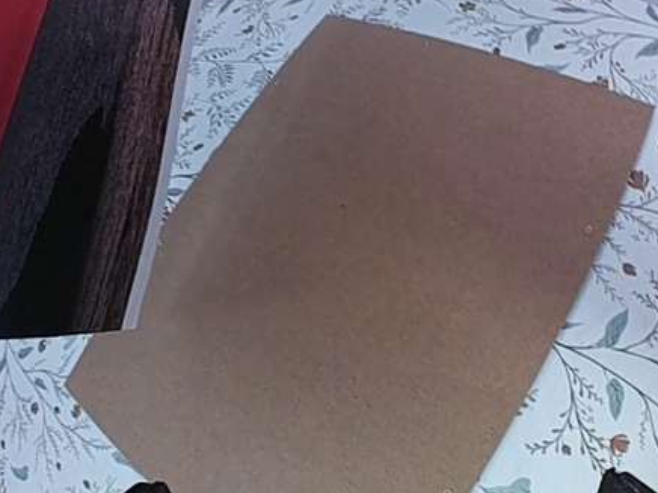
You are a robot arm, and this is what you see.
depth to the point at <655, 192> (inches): 11.2
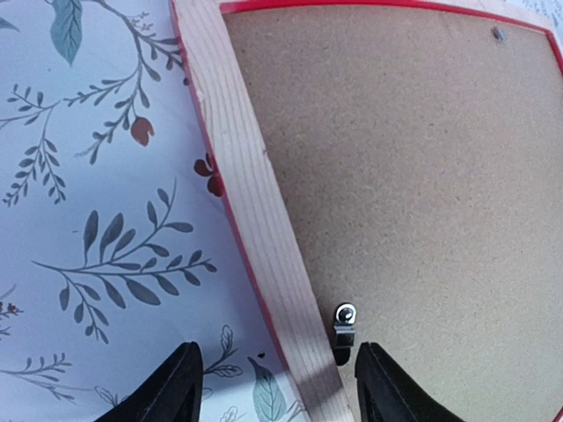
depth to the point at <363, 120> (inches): 4.5
